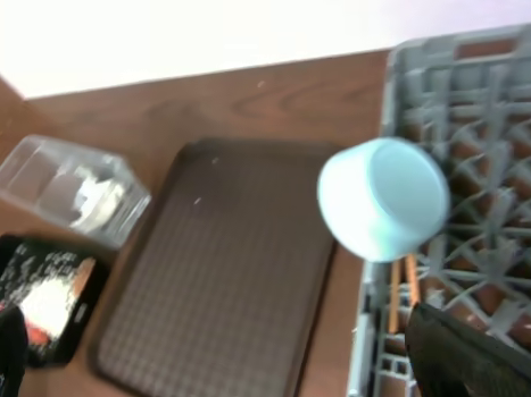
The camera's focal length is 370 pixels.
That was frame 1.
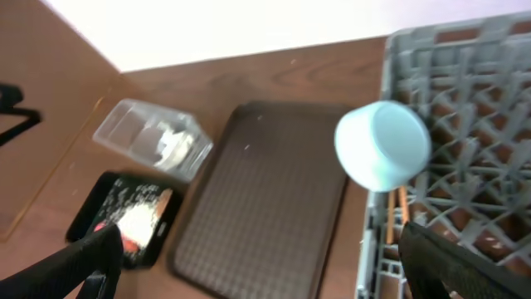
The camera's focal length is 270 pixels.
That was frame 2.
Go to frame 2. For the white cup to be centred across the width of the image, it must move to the left.
